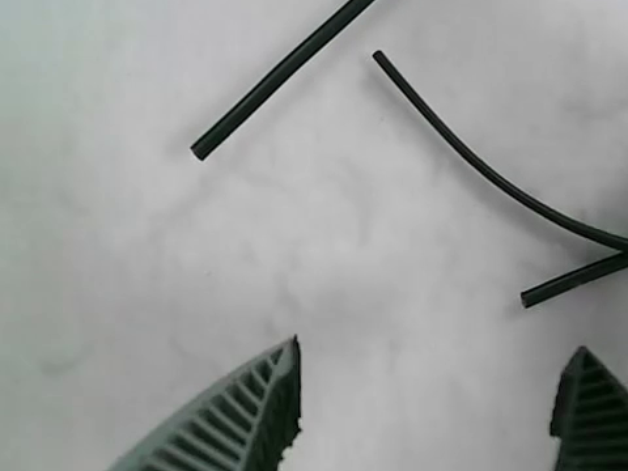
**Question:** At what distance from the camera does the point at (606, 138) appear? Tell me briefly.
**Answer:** Relative to the camera, the point at (606, 138) sits at a depth of 6.5 in.

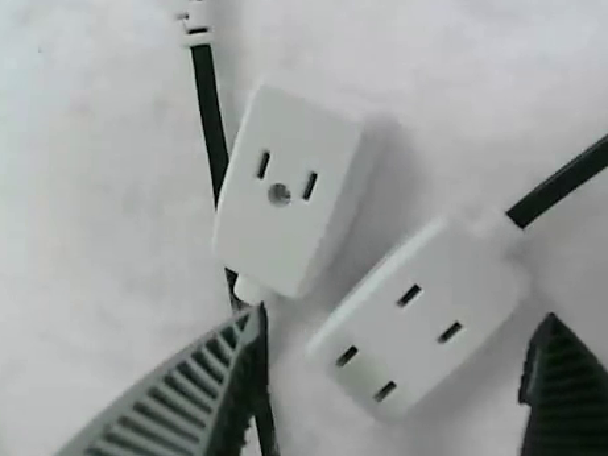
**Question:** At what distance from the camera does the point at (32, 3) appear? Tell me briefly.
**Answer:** Relative to the camera, the point at (32, 3) sits at a depth of 6.0 in.

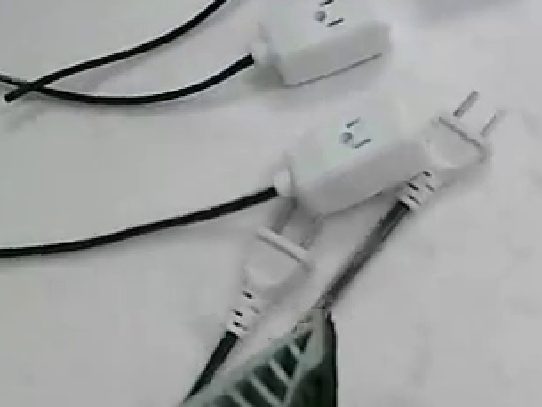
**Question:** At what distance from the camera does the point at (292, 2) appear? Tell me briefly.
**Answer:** Relative to the camera, the point at (292, 2) sits at a depth of 12.1 in.

